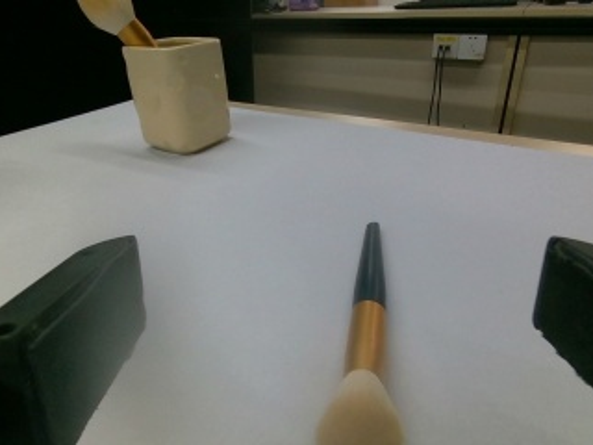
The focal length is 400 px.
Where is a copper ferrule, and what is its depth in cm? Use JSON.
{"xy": [365, 330], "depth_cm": 17.7}
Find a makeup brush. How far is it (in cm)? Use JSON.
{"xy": [360, 421], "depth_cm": 13.2}
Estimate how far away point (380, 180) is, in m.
0.352
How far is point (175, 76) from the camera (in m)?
0.389
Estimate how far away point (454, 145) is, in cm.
41.9
